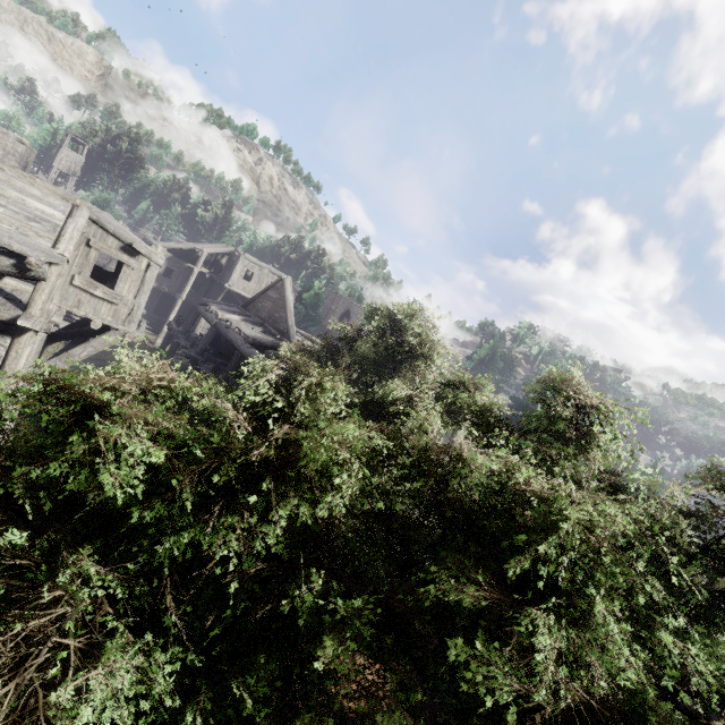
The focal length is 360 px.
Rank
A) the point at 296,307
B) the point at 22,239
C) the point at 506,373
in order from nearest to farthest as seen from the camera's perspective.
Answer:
the point at 22,239 < the point at 296,307 < the point at 506,373

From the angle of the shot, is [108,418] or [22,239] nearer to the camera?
[108,418]

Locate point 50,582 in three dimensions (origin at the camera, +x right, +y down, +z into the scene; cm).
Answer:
(-260, 184, 302)

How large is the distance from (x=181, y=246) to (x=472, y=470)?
34.2 metres

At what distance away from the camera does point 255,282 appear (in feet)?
103

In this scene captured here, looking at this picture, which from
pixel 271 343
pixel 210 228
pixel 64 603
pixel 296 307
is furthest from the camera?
pixel 210 228

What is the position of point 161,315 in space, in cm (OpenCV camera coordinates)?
(-2033, -475, 3666)

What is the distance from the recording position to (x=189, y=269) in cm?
3247

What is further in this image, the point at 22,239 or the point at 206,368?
the point at 206,368

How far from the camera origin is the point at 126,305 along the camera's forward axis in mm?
12016

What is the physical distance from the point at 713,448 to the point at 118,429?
89024mm

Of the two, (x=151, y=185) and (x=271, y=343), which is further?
(x=151, y=185)

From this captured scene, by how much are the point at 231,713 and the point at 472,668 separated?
2142 millimetres

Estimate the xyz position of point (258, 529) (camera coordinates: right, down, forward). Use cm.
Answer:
(-114, 183, 398)

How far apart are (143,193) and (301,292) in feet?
203

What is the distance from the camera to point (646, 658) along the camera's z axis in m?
3.22

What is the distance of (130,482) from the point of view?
2646 millimetres

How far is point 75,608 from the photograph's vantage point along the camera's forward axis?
121 inches

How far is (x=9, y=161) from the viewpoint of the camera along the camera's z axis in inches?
1201

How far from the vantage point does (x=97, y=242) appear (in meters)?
11.0

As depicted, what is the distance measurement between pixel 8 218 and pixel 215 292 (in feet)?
77.6

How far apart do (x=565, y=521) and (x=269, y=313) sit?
2007cm

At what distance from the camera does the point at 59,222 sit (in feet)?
31.6
